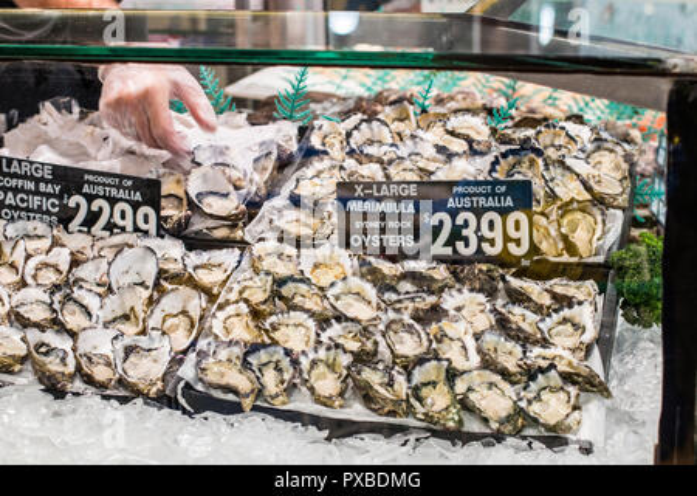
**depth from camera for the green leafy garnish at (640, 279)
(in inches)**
Approximately 45.7 in

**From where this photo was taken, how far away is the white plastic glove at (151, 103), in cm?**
Approximately 129.2 cm

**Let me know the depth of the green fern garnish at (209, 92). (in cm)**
Approximately 135.7 cm

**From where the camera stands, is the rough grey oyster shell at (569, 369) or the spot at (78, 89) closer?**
The rough grey oyster shell at (569, 369)

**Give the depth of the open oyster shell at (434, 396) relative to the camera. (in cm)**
Approximately 113.6 cm

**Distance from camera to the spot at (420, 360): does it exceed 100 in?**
No

